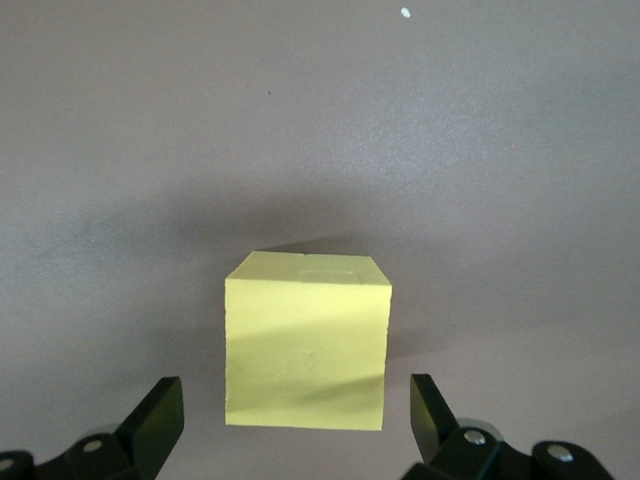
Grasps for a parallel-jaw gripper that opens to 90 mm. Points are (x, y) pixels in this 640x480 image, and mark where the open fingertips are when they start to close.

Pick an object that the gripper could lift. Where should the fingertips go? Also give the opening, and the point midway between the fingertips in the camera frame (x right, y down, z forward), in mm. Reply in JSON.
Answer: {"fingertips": [[217, 323], [400, 331]], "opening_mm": 83, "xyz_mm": [-6, 39, 176]}

